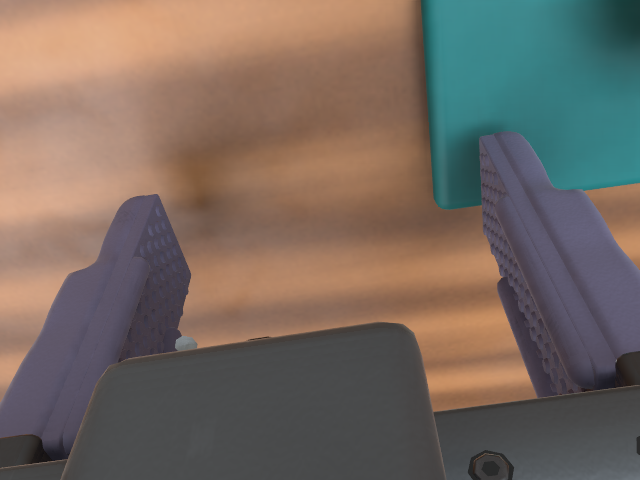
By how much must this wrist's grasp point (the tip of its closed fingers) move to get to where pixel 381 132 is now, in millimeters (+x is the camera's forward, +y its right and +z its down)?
(4, 15, -21)

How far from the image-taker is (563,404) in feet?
0.230

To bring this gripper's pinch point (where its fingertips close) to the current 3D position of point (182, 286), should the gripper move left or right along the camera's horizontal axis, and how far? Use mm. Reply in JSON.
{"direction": "left", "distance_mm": 38}

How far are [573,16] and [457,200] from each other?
0.053m

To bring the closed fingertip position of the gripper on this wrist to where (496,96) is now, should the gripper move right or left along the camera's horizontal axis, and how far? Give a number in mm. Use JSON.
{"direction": "right", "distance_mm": 42}

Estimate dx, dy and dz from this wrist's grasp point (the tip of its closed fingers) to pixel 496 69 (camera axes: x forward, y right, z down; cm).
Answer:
(-1.4, 4.1, -3.3)

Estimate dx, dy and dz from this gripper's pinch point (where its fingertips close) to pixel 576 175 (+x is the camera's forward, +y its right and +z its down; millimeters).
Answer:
(3, 67, -9)

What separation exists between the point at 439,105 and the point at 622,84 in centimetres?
4.4

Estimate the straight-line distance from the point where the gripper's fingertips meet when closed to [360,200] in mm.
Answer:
20

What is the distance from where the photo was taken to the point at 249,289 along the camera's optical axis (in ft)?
0.636

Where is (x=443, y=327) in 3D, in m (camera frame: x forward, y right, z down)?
(0.204, 0.042, 0.030)

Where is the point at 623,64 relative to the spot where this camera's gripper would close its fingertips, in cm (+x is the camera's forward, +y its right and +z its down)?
(-1.5, 7.1, -3.4)

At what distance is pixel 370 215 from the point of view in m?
0.177

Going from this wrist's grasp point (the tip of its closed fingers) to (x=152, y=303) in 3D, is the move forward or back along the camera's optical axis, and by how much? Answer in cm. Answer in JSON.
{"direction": "back", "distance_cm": 2.1}

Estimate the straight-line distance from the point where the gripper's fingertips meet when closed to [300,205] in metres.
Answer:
0.018

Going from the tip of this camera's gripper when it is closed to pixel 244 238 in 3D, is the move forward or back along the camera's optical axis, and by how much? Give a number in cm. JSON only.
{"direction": "forward", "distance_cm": 2.4}

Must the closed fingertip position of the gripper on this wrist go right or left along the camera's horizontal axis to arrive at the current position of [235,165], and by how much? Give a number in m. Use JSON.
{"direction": "left", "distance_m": 0.025}

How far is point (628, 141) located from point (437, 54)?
0.185ft

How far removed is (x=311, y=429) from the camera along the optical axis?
0.156 ft

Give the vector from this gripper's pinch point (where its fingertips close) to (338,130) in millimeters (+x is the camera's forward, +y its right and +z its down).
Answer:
(3, 4, -22)
